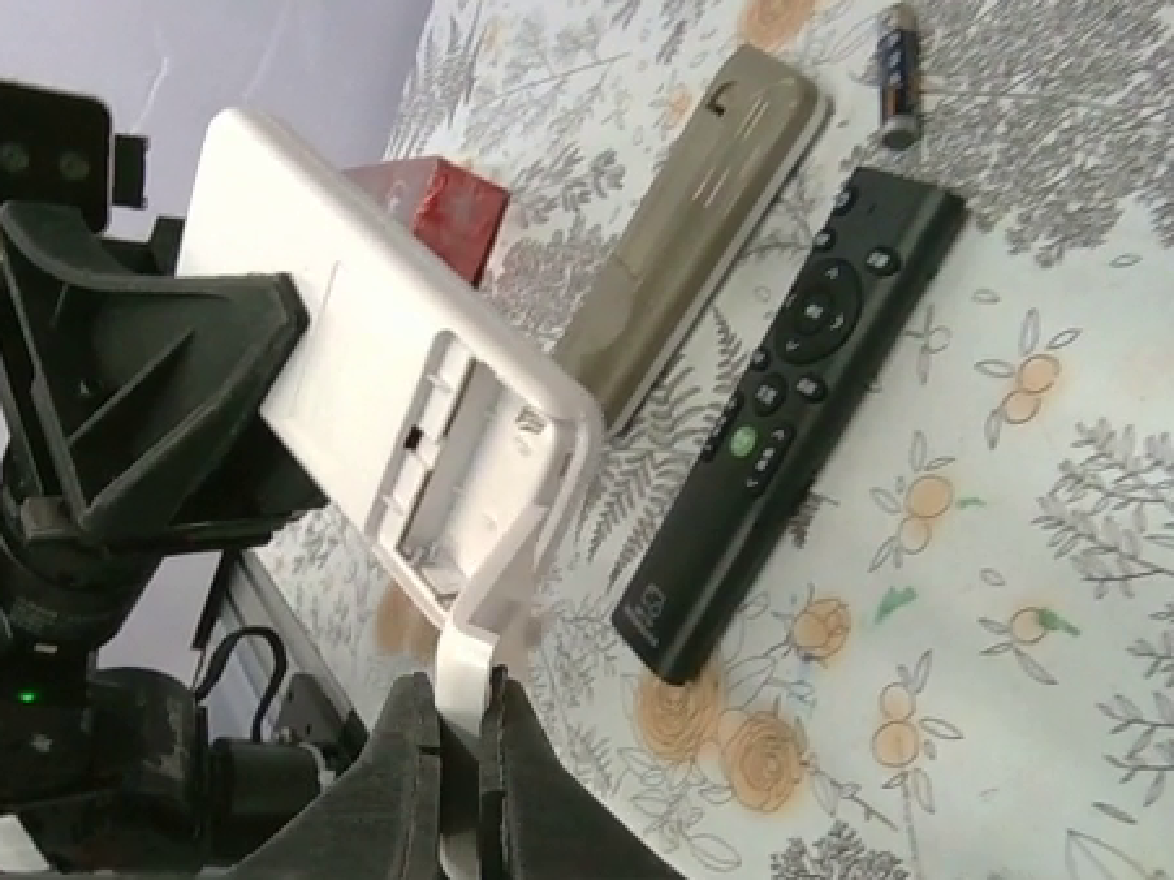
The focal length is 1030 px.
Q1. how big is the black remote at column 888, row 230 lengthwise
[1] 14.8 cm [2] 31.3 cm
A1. [1] 14.8 cm

